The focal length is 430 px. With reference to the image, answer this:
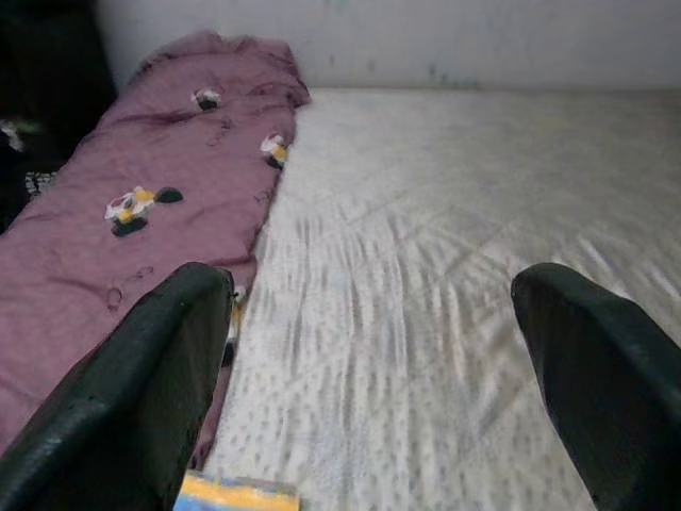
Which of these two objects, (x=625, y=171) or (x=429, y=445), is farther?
(x=625, y=171)

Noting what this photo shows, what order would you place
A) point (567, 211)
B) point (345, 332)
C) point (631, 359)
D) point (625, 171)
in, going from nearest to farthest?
point (631, 359) → point (345, 332) → point (567, 211) → point (625, 171)

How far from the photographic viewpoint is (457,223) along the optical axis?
76.0 cm

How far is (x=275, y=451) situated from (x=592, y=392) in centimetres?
42.4

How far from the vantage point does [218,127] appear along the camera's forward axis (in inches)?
38.87

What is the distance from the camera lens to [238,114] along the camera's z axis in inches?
40.40

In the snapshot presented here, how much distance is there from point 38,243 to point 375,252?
536 mm

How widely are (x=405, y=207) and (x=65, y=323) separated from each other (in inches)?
21.98

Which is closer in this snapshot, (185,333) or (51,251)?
(185,333)

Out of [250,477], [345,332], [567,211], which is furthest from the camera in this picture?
[567,211]

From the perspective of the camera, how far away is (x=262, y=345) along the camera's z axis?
54.6 cm

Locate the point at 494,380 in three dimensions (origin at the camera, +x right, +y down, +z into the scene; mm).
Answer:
(180, 151, 508)

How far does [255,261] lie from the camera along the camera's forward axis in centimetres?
67.0

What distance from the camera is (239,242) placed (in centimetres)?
67.4

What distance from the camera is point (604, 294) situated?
0.079 metres

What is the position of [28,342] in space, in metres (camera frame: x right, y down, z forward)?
(-0.381, 0.110, 0.530)

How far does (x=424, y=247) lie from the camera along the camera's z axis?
705mm

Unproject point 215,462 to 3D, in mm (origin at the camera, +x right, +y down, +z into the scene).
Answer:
(-125, 211, 433)

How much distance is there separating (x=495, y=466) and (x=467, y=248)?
354 mm

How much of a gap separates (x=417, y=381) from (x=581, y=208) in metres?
0.519

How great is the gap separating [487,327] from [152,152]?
0.737 meters

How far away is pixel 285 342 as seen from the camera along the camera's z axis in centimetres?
55.1

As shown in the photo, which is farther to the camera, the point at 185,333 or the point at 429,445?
the point at 429,445
